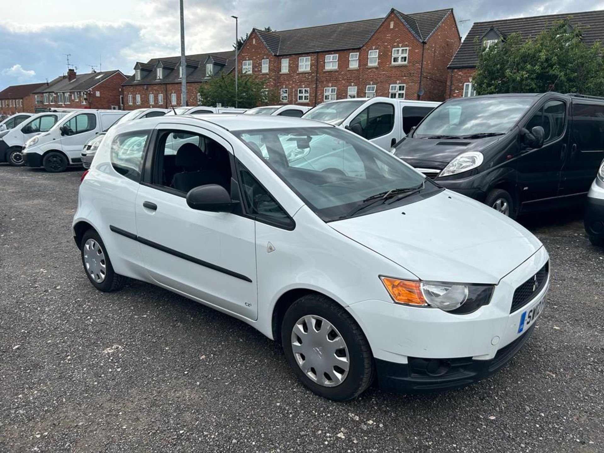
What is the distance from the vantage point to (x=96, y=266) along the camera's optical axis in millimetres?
4344

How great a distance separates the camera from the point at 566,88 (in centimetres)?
1579

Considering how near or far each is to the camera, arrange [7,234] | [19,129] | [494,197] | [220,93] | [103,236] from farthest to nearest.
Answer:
[220,93] > [19,129] > [7,234] > [494,197] > [103,236]

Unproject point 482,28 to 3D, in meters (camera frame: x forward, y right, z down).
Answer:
(31.86, 12.75, -13.95)

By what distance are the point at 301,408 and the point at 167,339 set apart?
1.36m

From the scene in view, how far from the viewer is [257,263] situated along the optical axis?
9.25 feet

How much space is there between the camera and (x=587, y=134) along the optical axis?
263 inches

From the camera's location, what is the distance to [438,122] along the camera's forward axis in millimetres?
6656

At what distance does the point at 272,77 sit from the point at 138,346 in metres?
41.3

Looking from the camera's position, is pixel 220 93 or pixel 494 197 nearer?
pixel 494 197

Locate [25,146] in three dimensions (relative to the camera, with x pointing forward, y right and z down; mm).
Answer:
(13766, -8427, -2432)

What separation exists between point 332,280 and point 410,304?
0.43 m

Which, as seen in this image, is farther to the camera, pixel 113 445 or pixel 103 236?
pixel 103 236

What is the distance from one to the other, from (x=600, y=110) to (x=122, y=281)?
7.20m

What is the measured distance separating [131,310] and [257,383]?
1683 mm

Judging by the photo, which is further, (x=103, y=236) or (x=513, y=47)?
(x=513, y=47)

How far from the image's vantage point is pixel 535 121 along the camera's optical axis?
5973mm

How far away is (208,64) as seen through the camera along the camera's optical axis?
47.3 metres

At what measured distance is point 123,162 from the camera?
401 centimetres

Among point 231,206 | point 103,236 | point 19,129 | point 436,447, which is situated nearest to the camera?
point 436,447

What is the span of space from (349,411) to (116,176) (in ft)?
9.17

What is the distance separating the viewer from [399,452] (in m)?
2.32

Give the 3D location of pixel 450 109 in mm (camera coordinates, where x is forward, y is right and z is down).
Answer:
(6727, 2219, -1737)
